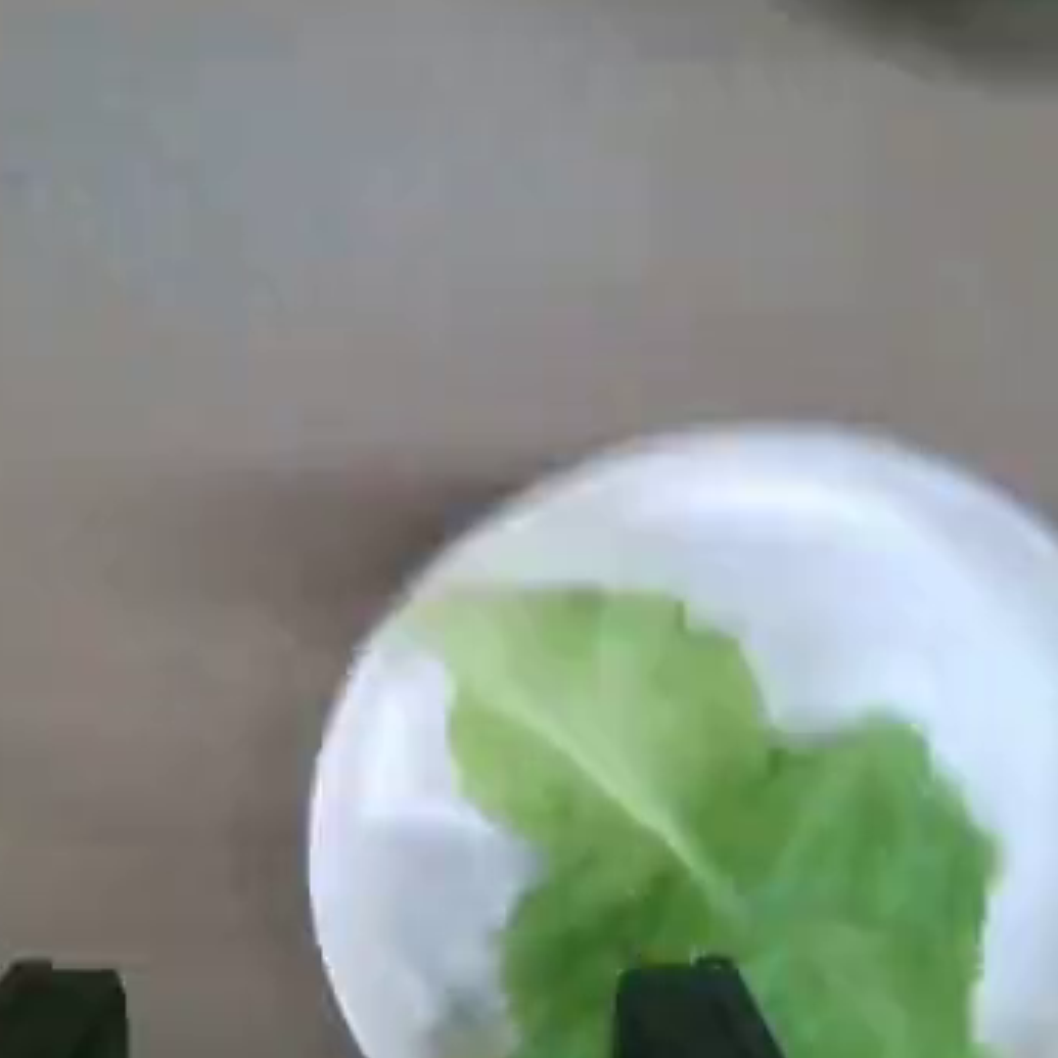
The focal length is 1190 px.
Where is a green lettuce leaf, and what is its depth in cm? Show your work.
Pixel: (694, 832)
Endpoints: (514, 912), (979, 826)
Size in the image = sqrt((979 - 514)^2 + (912 - 826)^2) = 473 px
Physical size ≈ 10.4 cm
Depth = focal length * physical size / size in the image = 1190 * 10.4 / 473 = 26.2 cm
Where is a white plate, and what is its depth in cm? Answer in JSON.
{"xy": [878, 578], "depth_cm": 24.8}
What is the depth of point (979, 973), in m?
0.263
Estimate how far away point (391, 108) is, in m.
0.240
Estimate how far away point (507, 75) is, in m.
0.237
